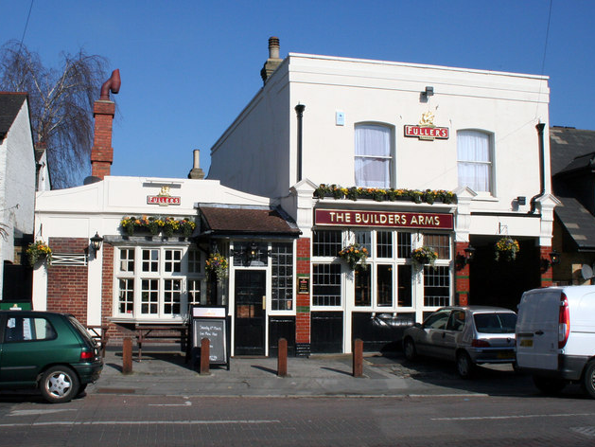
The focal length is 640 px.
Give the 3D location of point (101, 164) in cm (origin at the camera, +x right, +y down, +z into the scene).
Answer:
(-562, -170, 1825)

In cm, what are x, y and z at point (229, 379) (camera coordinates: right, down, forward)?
(-143, 327, 1337)

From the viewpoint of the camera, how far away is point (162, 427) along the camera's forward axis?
8754 mm

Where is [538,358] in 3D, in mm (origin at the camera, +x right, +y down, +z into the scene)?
(4409, 2464, 11635)

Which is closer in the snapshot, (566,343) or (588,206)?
(566,343)

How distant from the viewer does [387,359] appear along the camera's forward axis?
54.4ft

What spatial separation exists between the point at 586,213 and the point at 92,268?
14.9 m

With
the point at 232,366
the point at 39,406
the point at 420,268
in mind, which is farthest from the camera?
the point at 420,268

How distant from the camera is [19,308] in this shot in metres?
14.1

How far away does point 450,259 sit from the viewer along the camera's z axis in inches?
707

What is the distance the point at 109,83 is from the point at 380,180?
353 inches

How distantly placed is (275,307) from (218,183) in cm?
369

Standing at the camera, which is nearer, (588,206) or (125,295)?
(125,295)

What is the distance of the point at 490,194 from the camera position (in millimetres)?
18700

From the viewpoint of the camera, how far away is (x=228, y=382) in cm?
1311

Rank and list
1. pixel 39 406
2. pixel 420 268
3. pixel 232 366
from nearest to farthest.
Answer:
pixel 39 406 < pixel 232 366 < pixel 420 268

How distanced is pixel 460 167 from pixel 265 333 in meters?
7.53

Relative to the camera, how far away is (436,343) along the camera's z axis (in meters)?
15.0

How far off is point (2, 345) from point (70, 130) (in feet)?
66.1

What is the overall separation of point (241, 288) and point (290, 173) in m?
3.39

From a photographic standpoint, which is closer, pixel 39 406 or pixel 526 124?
pixel 39 406

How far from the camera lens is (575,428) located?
29.1 feet

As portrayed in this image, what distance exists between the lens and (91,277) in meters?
16.1
